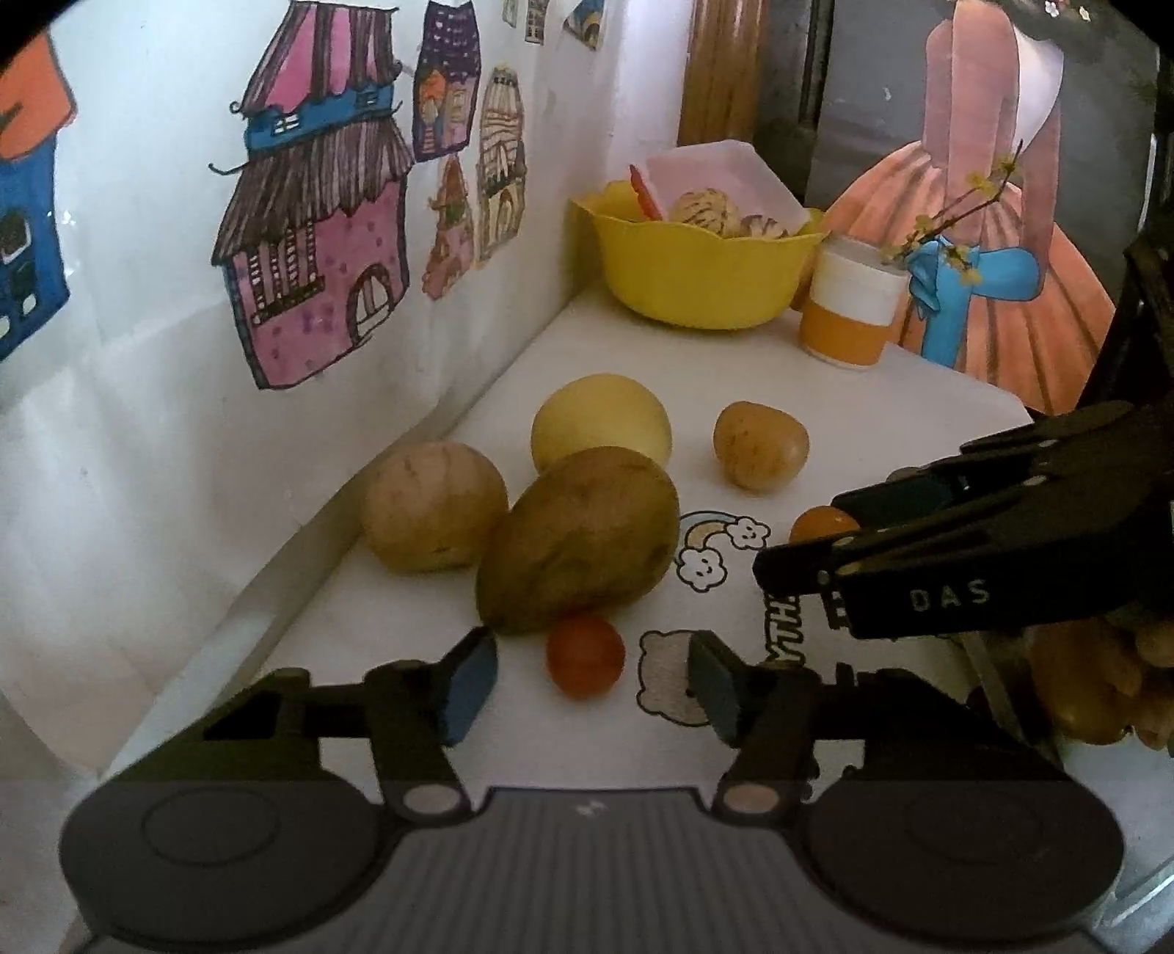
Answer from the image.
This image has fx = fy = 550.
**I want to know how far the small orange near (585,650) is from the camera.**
154 mm.

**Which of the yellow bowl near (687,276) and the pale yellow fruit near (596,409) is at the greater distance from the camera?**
The yellow bowl.

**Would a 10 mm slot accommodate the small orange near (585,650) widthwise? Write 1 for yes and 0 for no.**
0

